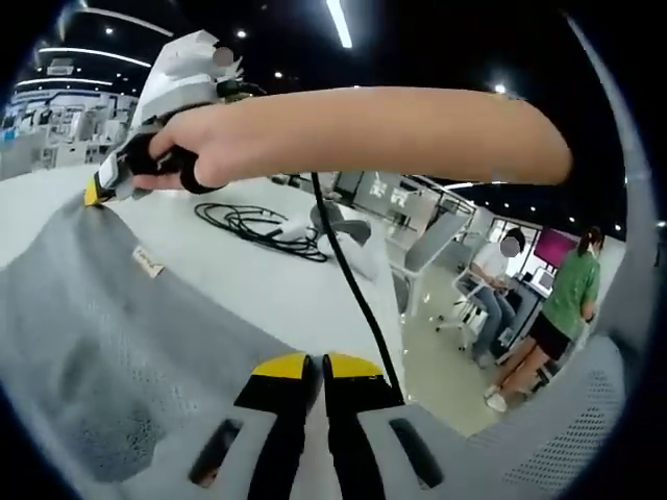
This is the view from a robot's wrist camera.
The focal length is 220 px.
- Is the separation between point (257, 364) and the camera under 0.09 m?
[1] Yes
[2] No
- [2] No
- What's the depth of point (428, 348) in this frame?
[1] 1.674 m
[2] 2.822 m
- [1] 1.674 m
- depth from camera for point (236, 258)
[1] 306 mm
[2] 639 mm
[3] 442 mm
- [1] 306 mm
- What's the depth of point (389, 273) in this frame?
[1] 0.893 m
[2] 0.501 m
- [2] 0.501 m
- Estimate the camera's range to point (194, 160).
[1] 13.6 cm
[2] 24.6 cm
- [1] 13.6 cm
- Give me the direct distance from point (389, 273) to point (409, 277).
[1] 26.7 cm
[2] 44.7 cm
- [2] 44.7 cm
